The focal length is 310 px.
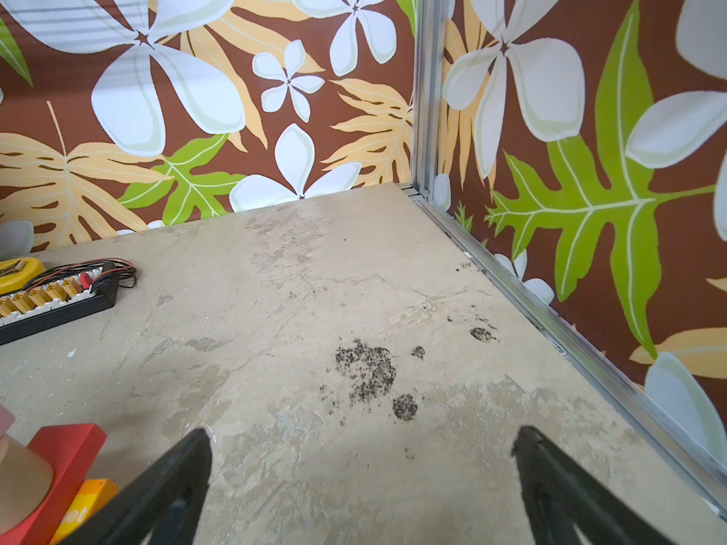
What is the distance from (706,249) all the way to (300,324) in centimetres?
31.0

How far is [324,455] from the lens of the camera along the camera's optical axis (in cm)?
20.3

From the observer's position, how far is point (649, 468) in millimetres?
188

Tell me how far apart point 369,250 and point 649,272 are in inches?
10.21

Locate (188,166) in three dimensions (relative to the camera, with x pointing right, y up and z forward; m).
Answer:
(-0.267, 0.152, 0.464)

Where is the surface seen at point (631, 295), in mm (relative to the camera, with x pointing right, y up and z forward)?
(228, -18, 263)

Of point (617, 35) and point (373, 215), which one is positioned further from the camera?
point (373, 215)

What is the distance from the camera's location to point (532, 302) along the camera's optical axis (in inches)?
12.83

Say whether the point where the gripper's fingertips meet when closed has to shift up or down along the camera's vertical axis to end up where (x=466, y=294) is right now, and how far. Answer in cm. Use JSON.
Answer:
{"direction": "up", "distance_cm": 3.0}

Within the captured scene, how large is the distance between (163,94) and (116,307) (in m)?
0.273

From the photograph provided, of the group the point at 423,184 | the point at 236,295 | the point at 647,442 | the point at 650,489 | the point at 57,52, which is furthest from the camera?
the point at 423,184

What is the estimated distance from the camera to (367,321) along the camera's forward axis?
291 millimetres

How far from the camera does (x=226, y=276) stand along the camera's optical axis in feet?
1.176

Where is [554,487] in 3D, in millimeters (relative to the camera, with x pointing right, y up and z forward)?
(47, -49, 76)

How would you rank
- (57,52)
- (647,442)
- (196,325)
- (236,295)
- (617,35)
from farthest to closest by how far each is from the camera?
1. (57,52)
2. (236,295)
3. (196,325)
4. (617,35)
5. (647,442)

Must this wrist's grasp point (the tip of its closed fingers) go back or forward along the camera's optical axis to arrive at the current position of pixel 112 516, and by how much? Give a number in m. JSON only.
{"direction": "back", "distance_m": 0.033}

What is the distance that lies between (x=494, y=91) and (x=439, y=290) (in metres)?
0.243

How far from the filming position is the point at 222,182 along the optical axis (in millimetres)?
490

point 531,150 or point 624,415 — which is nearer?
point 624,415

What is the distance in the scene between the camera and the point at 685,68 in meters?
0.199

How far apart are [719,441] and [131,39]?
680 mm

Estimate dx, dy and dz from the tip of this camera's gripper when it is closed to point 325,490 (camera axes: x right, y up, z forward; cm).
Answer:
(-2.2, -7.5, 9.3)

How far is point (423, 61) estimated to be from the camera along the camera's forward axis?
46.5 centimetres

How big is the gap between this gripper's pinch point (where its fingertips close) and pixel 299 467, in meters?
0.130

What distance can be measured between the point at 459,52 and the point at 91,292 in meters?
0.527

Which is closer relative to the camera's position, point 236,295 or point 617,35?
point 617,35

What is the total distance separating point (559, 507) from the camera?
0.246 feet
